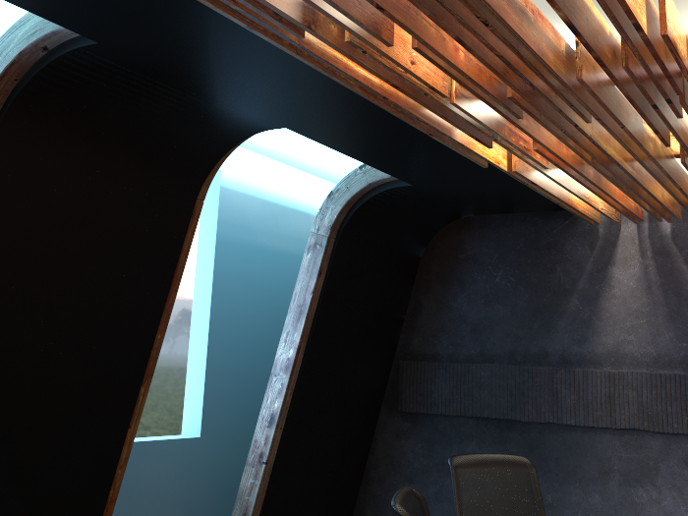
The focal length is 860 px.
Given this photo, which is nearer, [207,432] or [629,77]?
[629,77]

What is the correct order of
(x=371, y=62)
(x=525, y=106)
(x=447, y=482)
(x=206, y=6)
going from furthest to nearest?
(x=447, y=482)
(x=525, y=106)
(x=371, y=62)
(x=206, y=6)

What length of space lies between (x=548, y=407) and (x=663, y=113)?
3.84 metres

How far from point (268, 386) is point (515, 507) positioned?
96.5 inches

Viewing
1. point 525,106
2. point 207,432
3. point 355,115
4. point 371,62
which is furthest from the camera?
point 207,432

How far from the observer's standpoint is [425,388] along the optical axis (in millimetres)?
8017

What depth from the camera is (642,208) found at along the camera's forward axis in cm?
704

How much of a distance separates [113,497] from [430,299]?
361 cm

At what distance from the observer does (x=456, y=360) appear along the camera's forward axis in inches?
312

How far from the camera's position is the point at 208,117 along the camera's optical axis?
4848 millimetres

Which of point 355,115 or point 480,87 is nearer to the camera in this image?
point 480,87

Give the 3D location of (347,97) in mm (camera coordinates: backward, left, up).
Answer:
(-4449, -19, 835)

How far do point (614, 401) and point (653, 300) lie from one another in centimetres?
87

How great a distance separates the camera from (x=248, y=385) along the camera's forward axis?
7859 millimetres

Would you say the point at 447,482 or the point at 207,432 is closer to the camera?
the point at 207,432

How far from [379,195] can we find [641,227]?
2.24m

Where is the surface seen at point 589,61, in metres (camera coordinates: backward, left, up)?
(-3.78, -1.09, 0.87)

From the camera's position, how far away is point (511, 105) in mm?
4134

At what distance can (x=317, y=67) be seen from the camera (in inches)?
143

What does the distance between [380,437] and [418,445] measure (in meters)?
0.38

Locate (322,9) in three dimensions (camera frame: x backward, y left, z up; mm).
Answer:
(-3015, 75, 891)

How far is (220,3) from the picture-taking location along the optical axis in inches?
120

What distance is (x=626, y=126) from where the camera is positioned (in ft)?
14.4
